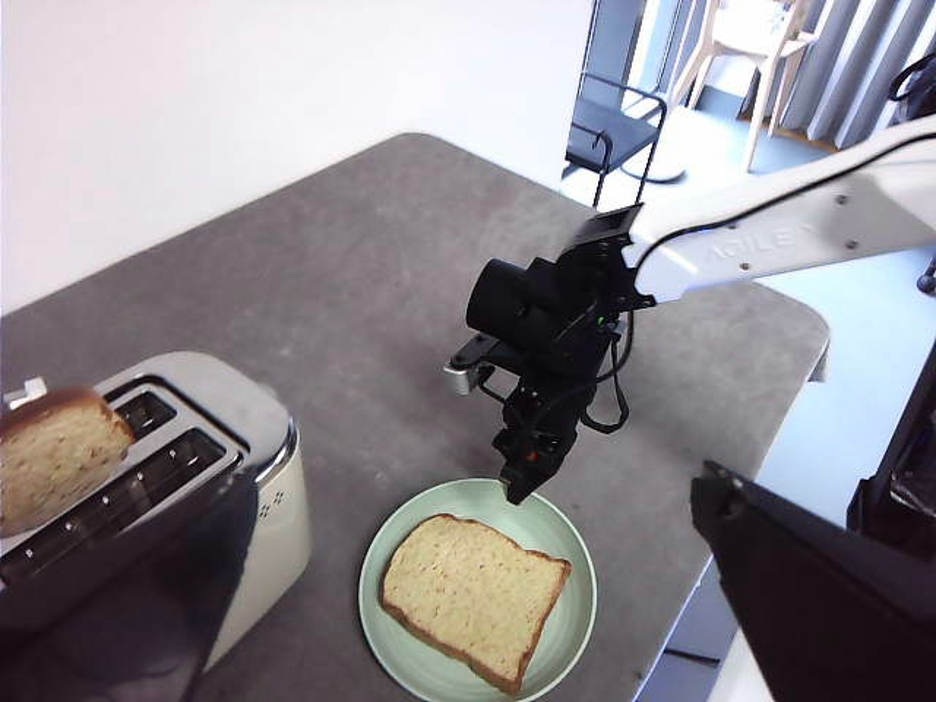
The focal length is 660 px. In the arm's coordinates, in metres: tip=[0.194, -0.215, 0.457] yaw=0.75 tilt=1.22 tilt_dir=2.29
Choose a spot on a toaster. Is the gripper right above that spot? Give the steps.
Toaster: pixel (199, 417)
Spot straight below the gripper: below the image
Offset right in the image ~ -0.178 m
Offset up in the image ~ 0.243 m
Image right, in the arm's axes = (cos(yaw), sin(yaw)) = (cos(0.75), sin(0.75)) = (0.732, 0.682)
Image up, in the arm's axes = (-sin(yaw), cos(yaw)) = (-0.682, 0.732)
Move = offset right * image right + offset up * image up = -0.178 * (0.732, 0.682) + 0.243 * (-0.682, 0.732) = (-0.296, 0.056) m
New position = tip + move = (0.194, -0.215) + (-0.296, 0.056) = (-0.102, -0.159) m
Length of the move = sqrt((-0.296)**2 + 0.056**2) = 0.301 m
Lined up (within 0.02 m)? 0.301 >= 0.02, so no
